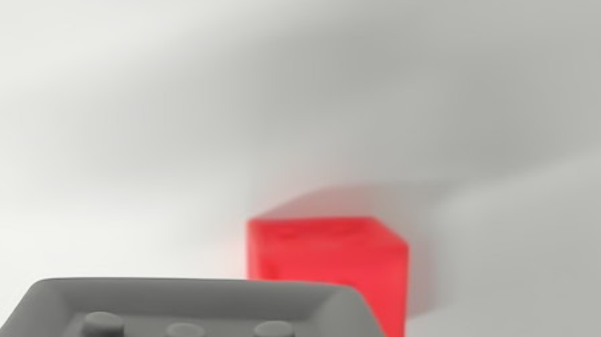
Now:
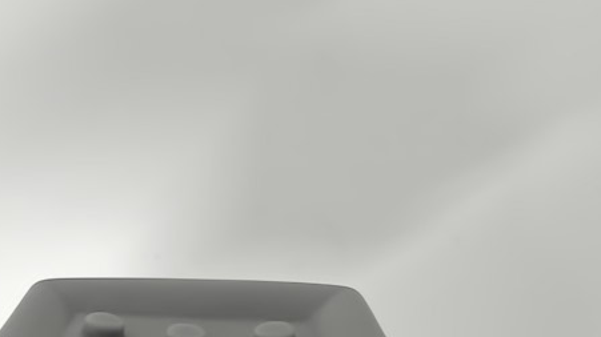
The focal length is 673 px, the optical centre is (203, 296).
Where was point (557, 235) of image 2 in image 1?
[6, 77]
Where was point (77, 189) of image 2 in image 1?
out of view
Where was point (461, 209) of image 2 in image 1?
out of view
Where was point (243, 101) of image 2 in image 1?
out of view
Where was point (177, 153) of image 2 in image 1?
out of view
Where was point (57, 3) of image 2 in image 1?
out of view
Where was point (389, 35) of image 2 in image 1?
out of view
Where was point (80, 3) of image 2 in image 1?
out of view
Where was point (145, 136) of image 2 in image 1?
out of view
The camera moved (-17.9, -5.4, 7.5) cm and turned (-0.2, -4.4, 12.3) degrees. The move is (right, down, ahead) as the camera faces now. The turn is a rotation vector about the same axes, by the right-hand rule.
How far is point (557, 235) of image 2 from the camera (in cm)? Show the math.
In image 1: (6, 77)
Lens distortion: small
Corrected for the turn = (6, 77) rotated by (0.2, 4.4, -12.3) degrees = (19, 120)
Shift in x = 19 - 557 = -538 px
Pixels from centre = 19 - 203 = -184 px
Depth = (focal length × move right - pixels from centre × move ahead) / shift = (673 × (-17.9) - (-184) × 7.5) / (-538) = (-12046.7 - (-1380)) / (-538) = -10666.7 / (-538) = 19.8 cm
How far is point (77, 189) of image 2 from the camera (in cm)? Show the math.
In image 1: out of view, so can't triangulate
Estimated depth ≈ 19.9 cm
